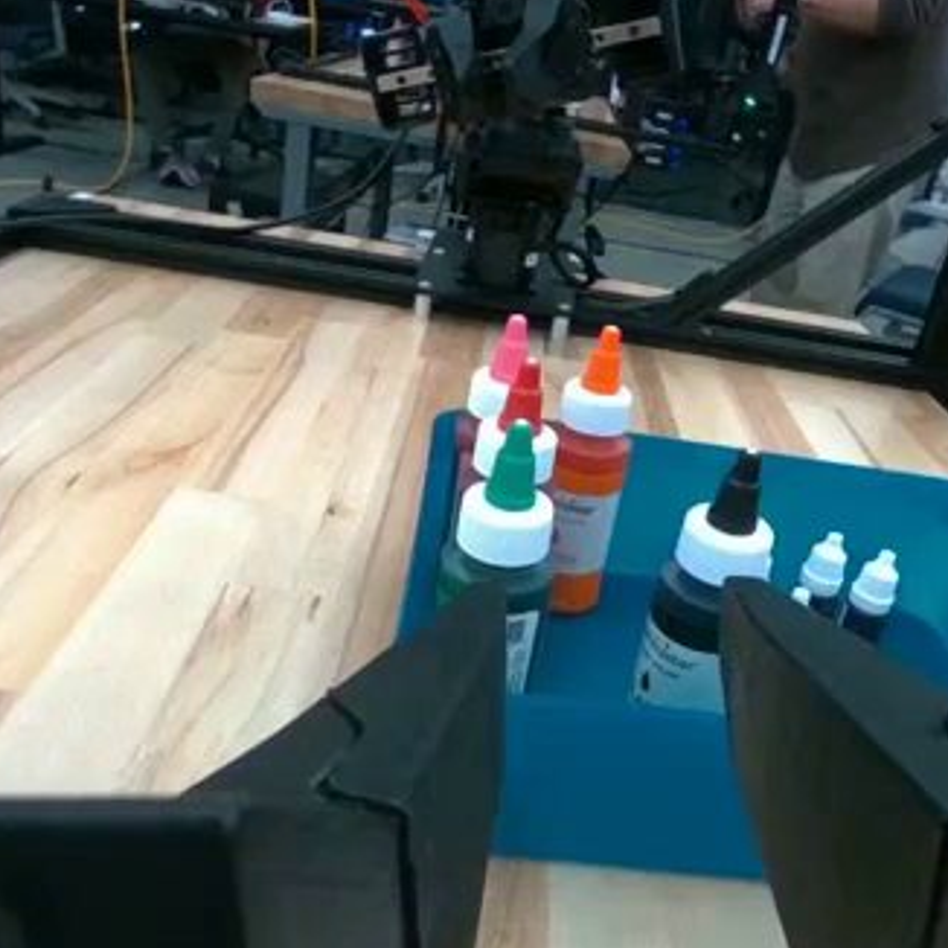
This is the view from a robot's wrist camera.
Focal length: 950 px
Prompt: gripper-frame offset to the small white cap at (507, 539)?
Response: left: 1.9 centimetres, down: 5.9 centimetres, forward: 15.3 centimetres

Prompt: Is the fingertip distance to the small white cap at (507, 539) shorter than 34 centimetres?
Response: yes

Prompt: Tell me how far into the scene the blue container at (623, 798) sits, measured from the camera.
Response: 27.3 centimetres

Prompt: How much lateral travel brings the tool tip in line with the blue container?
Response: right: 1.5 centimetres

